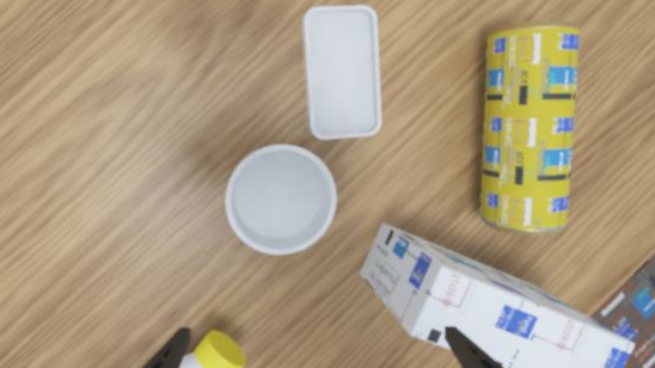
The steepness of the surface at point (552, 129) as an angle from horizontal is 4 degrees.
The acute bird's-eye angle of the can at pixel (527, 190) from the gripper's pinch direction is 89 degrees.
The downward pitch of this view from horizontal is 73 degrees.
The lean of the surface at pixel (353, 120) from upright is 90 degrees.
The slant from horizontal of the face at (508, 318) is 0 degrees.
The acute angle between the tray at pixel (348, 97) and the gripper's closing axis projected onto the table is 86 degrees.
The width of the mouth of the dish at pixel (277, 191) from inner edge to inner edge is 0.06 m.
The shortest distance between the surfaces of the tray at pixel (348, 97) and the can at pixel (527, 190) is 0.07 m.
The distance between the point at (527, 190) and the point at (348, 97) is 0.13 m.
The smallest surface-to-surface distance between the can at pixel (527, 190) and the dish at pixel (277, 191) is 0.10 m.
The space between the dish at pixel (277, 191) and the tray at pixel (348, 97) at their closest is 0.01 m.
